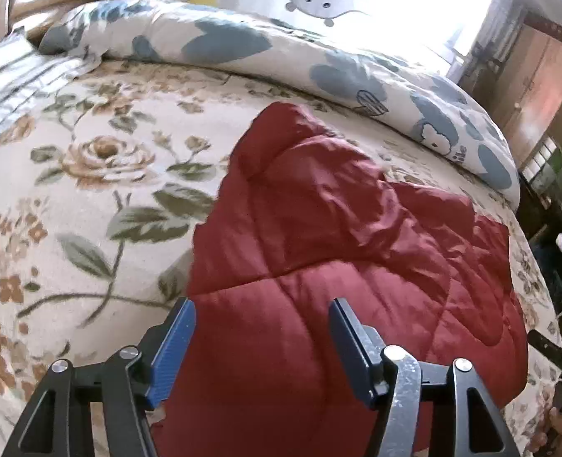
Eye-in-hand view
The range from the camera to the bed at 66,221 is 8.0 inches.
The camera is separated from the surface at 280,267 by 6.2 inches.
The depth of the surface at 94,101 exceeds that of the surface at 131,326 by 6.9 inches.
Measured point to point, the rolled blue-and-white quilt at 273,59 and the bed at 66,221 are 22.8 inches apart.
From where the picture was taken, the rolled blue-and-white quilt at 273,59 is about 21.4 inches away.
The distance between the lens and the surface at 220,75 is 21.8 inches.
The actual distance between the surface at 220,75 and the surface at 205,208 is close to 18.2 inches.
